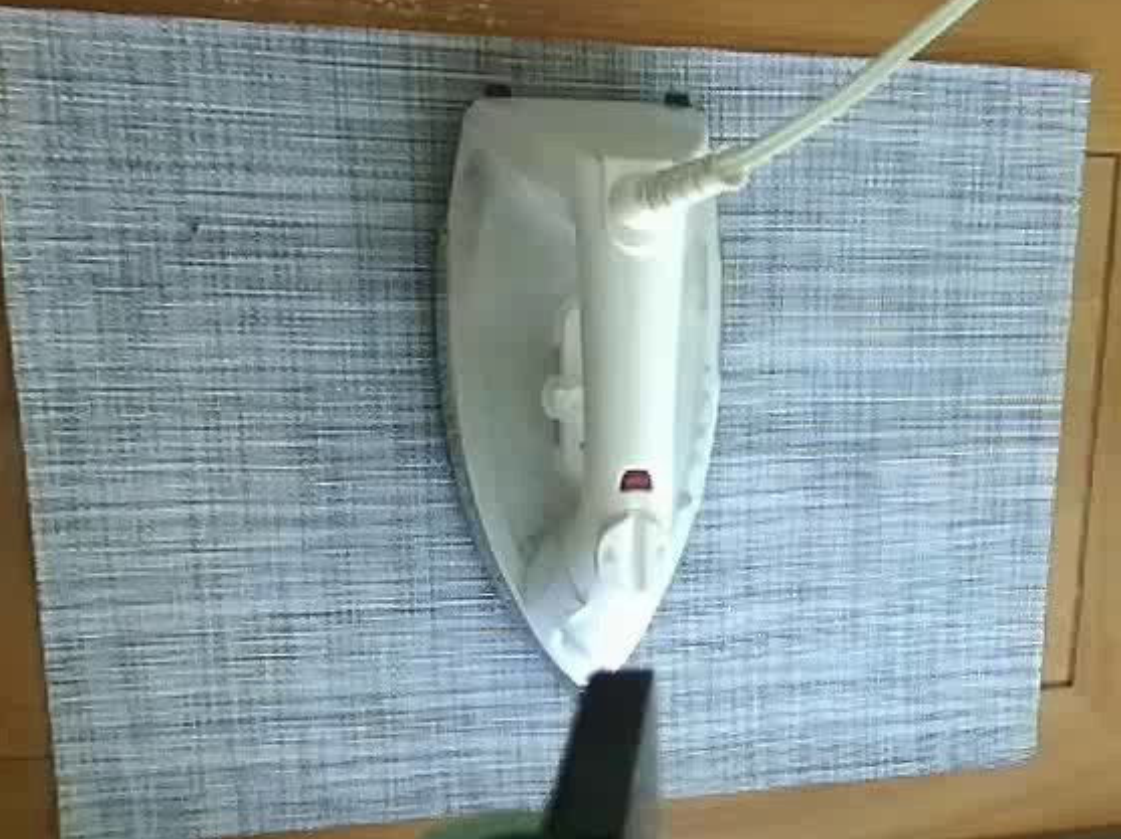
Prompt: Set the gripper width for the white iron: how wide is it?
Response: 11.0 centimetres.

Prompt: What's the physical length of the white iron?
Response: 24.1 centimetres.

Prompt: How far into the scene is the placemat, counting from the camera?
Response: 62.2 centimetres.

